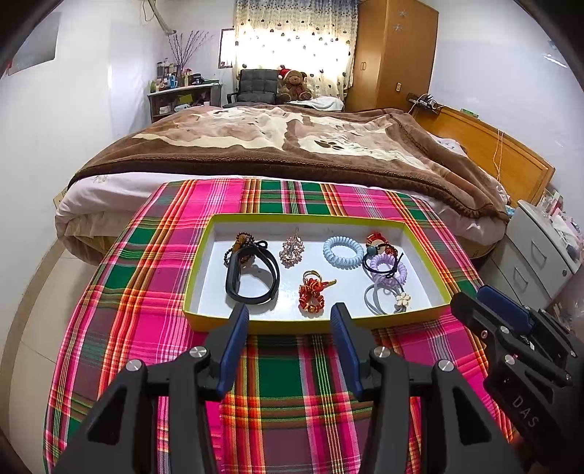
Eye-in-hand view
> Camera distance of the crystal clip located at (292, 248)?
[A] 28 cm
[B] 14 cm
A
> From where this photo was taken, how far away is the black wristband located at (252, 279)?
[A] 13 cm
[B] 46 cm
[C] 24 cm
C
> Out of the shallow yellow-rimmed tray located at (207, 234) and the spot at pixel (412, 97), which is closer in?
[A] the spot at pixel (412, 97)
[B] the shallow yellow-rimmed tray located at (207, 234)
B
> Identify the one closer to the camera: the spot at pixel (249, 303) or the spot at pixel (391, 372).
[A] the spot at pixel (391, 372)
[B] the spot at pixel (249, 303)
A
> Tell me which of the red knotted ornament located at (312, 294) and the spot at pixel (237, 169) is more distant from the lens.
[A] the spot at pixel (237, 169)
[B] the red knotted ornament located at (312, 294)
A
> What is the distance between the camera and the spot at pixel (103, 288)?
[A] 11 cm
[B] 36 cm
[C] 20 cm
C
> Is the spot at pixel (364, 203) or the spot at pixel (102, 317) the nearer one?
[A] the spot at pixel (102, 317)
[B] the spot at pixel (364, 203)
A
